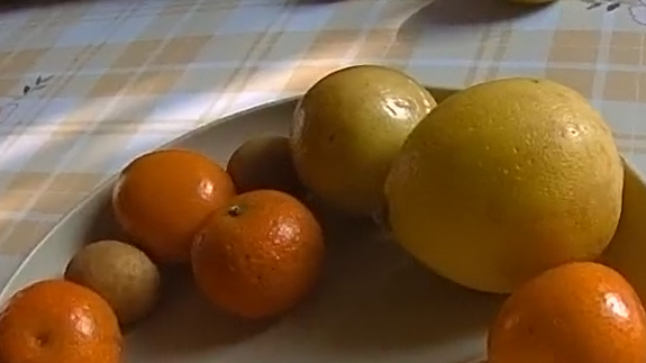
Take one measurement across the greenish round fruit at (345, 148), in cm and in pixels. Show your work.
True span ≈ 4.5 cm
Opposite edges: (318, 201), (387, 67)
Span in the image = √((387 − 318)² + (201 − 67)²) = 151 px
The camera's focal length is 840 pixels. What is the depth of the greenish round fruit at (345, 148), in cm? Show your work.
Depth = focal length × true span ÷ span in the image = 840 × 4.5 ÷ 151 = 25.0 cm
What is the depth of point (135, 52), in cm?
40.6
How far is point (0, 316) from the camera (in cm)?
23.0
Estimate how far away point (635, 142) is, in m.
0.253
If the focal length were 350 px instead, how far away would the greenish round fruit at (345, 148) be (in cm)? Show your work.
Depth = focal length × true span ÷ span in the image = 350 × 4.5 ÷ 151 = 10.4 cm
